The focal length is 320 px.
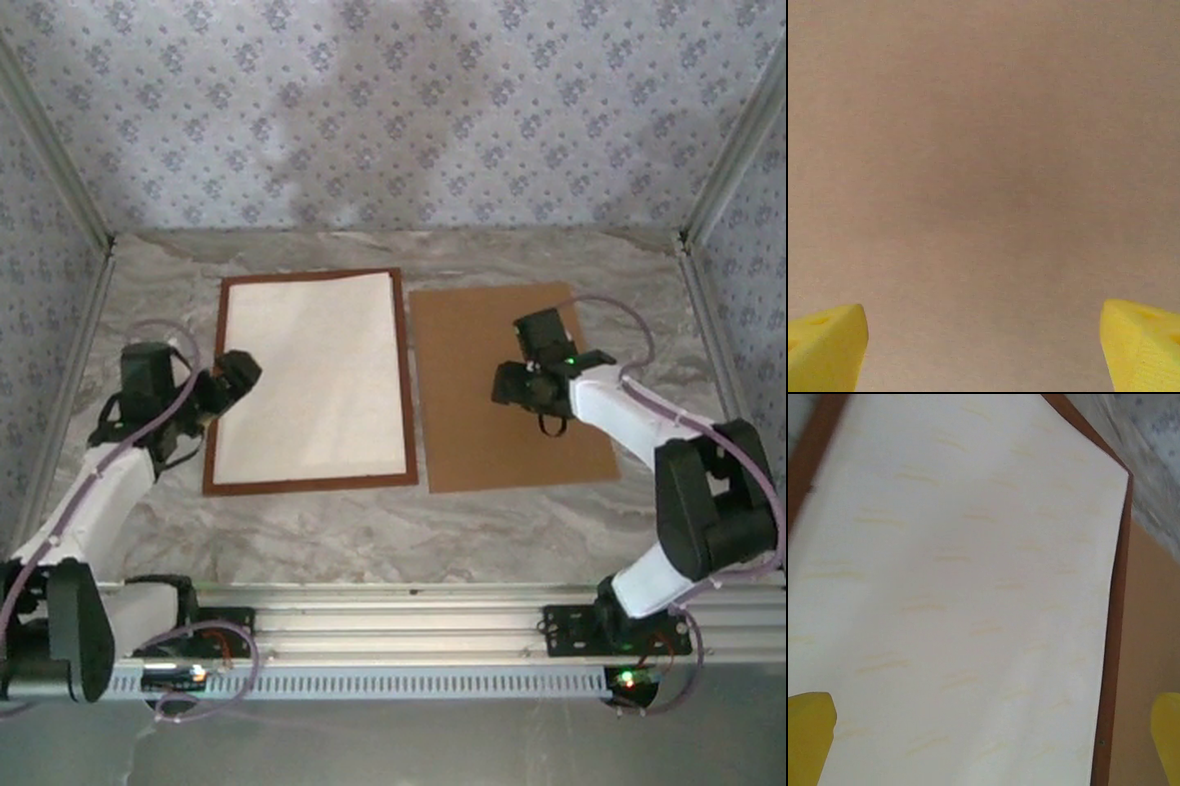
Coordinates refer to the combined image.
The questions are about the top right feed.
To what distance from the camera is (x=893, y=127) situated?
15.5 centimetres

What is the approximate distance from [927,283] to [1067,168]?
8.5cm

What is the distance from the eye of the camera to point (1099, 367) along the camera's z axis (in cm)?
14.4

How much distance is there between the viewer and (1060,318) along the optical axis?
146 millimetres

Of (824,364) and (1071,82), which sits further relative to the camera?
(1071,82)

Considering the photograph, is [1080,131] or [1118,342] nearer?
[1118,342]

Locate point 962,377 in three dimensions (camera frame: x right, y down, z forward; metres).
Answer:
(-0.010, 0.086, 0.150)

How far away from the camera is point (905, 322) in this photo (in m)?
0.153

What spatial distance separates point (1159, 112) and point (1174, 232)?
0.054 m

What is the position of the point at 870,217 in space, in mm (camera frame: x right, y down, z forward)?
(-56, 10, 155)

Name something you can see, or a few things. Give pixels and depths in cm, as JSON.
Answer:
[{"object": "backing board", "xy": [978, 163], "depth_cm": 15.1}]

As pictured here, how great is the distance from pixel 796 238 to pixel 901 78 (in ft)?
0.315

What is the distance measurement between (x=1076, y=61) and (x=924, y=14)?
77 millimetres

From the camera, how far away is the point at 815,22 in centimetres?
16.0

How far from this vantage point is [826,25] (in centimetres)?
15.9

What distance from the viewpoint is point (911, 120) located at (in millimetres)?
155

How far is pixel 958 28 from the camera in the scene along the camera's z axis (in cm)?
15.3
